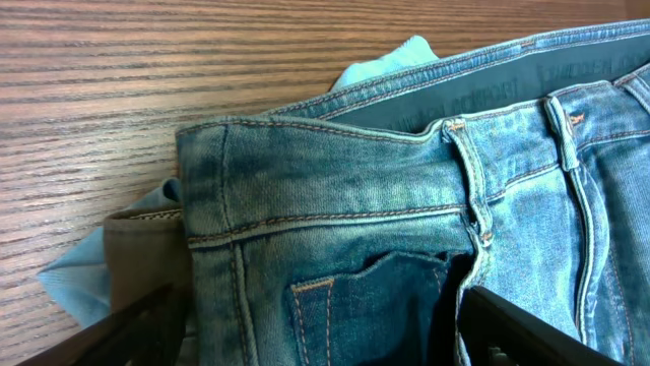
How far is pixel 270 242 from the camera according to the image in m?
0.093

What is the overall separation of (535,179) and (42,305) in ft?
0.692

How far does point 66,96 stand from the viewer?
4.45 inches

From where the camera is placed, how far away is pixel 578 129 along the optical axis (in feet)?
0.586

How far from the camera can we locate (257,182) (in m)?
0.096

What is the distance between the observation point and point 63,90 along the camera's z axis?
0.113 meters

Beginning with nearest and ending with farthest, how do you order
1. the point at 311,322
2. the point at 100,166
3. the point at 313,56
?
1. the point at 311,322
2. the point at 100,166
3. the point at 313,56

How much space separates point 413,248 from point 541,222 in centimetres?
9.3

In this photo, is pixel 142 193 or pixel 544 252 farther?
pixel 544 252

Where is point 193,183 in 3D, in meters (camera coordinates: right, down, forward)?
(-0.037, 0.000, 0.093)

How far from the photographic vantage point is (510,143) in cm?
15.4

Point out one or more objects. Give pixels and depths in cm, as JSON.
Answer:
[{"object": "light-blue faded denim jeans", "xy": [406, 204], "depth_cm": 11.1}, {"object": "bright-blue garment", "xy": [76, 285], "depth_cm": 10.7}, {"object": "pocket", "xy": [376, 296], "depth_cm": 10.3}]

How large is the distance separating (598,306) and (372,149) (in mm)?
176

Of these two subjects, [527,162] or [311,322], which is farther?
[527,162]

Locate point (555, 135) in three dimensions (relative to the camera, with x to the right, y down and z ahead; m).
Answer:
(0.122, -0.024, 0.171)

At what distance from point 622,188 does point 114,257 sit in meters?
0.239

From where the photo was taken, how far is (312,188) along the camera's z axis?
0.329ft

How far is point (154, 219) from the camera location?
3.59 inches
